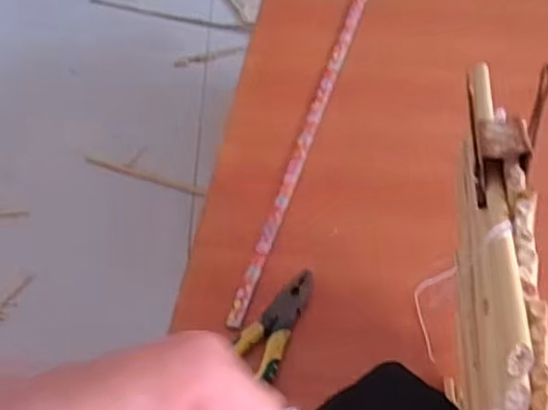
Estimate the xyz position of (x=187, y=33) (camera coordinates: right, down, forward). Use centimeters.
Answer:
(-17.1, -34.2, 135.7)

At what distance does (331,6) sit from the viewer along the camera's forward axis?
3.127 feet

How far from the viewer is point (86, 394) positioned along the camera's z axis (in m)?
0.115

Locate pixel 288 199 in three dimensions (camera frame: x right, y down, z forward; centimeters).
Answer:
(1.7, -0.6, 75.4)

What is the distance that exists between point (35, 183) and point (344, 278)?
1.981ft

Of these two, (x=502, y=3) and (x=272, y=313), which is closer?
(x=272, y=313)

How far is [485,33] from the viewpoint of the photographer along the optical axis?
0.972 metres

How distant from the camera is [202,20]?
1384 millimetres

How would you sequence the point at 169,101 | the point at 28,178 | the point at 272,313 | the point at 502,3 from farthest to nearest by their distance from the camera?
the point at 169,101, the point at 28,178, the point at 502,3, the point at 272,313

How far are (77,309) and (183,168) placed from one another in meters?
0.293

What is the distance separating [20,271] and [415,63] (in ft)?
2.240

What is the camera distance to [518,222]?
0.273 meters

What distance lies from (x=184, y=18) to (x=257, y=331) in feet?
3.038

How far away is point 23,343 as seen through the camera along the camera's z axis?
0.961m

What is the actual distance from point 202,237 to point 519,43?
1.804 feet

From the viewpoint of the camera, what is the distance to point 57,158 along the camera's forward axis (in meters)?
1.104

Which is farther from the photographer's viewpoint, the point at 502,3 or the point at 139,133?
the point at 139,133

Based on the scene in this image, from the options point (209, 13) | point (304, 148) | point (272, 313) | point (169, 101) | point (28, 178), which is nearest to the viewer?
point (272, 313)

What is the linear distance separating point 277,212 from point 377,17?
0.439 m

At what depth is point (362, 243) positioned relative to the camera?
0.714 metres

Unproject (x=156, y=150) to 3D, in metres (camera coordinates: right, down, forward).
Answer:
(-0.200, -0.092, 1.146)

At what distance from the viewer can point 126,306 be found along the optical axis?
1028 mm
